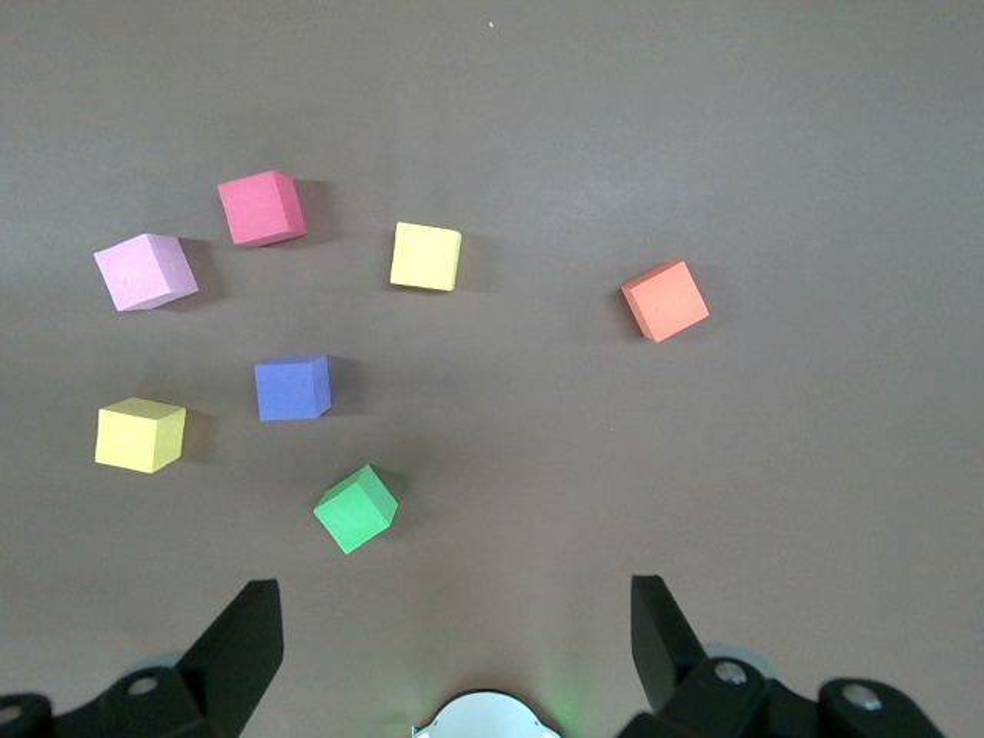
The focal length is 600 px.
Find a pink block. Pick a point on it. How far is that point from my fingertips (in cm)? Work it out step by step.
Where the fingertips would meet: pixel (456, 588), depth ≈ 16.4 cm
Pink block: pixel (262, 203), depth ≈ 58.5 cm
Forward = object depth − fingertip depth = 58.5 − 16.4 = 42.1 cm
Right of the fingertips ≈ -22.0 cm
Down from the fingertips ≈ -22.5 cm
Total distance = √(forward² + right² + down²) = √(42.1² + (-22.0)² + (-22.5)²) = 52.6 cm
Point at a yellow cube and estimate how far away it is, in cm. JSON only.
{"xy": [142, 431], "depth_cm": 62.1}
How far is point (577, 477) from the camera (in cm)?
69.0
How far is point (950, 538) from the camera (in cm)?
69.7
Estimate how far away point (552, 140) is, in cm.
62.7
